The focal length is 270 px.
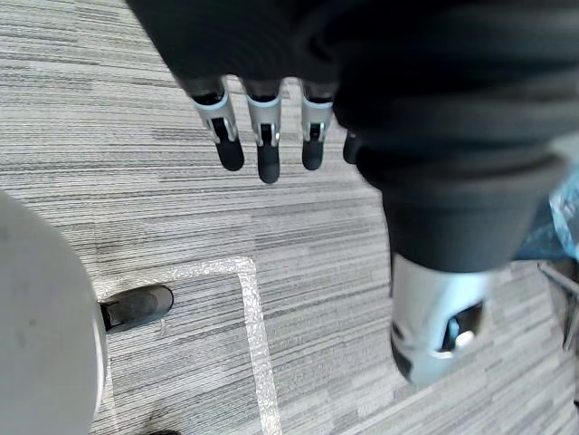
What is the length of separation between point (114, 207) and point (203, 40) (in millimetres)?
553

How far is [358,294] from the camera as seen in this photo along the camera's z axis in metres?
0.699

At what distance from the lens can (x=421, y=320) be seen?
3.14 inches

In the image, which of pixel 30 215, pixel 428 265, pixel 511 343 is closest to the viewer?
pixel 428 265

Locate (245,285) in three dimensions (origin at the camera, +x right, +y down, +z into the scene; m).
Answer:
(-0.113, 0.132, 0.588)

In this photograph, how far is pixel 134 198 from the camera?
0.531 m

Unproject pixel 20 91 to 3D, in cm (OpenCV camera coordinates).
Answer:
(-50.2, -24.0, 48.7)

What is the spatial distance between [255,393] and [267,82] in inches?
23.73

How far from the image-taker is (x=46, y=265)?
167mm

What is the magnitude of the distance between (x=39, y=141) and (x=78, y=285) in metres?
0.471

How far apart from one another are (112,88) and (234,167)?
552 millimetres

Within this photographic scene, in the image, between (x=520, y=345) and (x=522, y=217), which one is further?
(x=520, y=345)

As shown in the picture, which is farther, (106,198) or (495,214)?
(106,198)

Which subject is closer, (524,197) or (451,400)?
(524,197)

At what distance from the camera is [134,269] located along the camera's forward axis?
0.510m

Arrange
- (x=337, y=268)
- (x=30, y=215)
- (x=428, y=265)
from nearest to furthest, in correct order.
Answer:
(x=428, y=265)
(x=30, y=215)
(x=337, y=268)

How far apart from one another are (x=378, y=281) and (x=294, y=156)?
0.398m

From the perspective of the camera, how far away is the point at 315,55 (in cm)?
6.0

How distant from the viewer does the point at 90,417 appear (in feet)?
0.592

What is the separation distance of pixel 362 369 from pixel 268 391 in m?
0.238

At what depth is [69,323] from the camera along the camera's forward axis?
0.174m

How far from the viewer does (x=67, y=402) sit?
166 millimetres

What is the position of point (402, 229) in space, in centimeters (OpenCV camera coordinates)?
(2.7, 0.1, 7.1)
